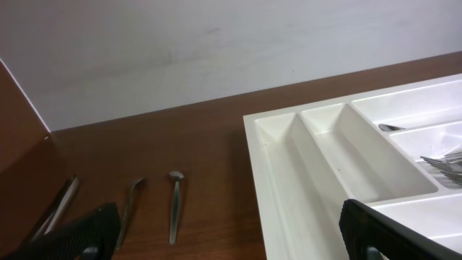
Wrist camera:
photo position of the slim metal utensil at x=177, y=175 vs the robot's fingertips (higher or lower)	Higher
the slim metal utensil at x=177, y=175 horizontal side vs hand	Left
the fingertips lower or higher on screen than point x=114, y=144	Lower
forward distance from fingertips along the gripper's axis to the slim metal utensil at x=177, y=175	9.7 inches
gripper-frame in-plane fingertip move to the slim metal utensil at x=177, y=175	3.6 inches left / 6.5 inches down
